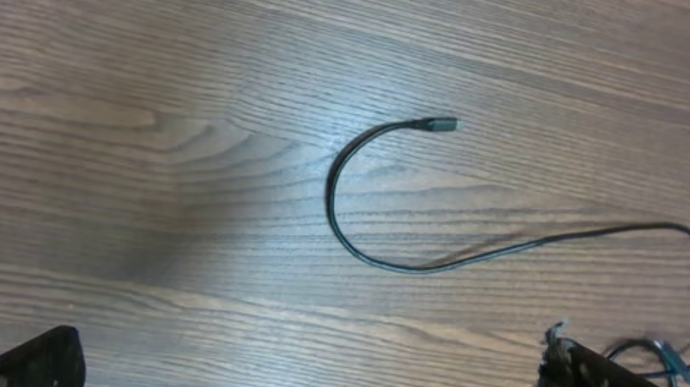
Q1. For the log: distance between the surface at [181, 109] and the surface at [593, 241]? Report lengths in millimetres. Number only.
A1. 354

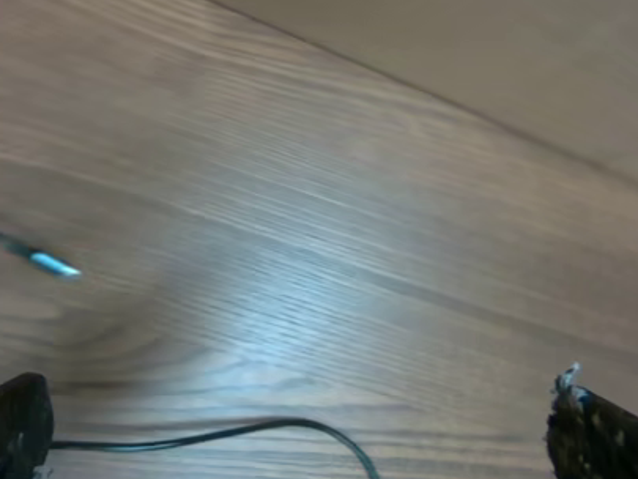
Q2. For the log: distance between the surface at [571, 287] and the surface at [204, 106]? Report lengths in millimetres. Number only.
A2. 354

